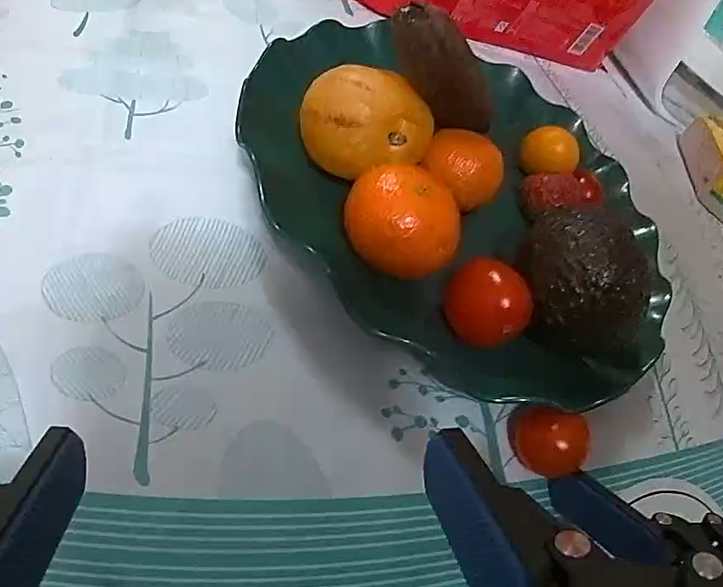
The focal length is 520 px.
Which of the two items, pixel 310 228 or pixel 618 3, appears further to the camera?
pixel 618 3

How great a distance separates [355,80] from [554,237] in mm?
97

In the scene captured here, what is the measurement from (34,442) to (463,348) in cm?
14.9

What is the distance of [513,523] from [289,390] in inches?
3.99

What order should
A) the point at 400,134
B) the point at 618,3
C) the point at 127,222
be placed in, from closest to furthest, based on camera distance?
1. the point at 127,222
2. the point at 400,134
3. the point at 618,3

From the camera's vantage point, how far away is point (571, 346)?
0.196 m

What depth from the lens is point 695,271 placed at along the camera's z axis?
33.0cm

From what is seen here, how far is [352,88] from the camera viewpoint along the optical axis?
0.193 metres

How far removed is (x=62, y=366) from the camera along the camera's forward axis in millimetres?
144

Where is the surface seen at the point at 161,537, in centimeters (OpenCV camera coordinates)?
(-5.5, 7.1, 13.1)

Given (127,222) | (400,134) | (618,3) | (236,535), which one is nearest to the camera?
(236,535)

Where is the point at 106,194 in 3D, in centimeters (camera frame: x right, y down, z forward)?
(-9.9, -4.0, 18.4)

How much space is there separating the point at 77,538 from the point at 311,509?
7.2cm

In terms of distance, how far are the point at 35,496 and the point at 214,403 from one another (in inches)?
3.29

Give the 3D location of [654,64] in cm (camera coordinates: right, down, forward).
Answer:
(32.1, -23.2, 44.7)

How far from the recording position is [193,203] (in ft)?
0.646

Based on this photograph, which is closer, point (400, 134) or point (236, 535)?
point (236, 535)

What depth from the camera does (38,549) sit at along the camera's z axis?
0.242 ft

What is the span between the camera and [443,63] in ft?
0.593

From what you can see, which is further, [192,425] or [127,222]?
[127,222]

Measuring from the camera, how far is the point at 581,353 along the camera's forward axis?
0.199 m

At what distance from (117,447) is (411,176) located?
0.451 ft

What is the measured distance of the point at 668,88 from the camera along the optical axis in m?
0.451
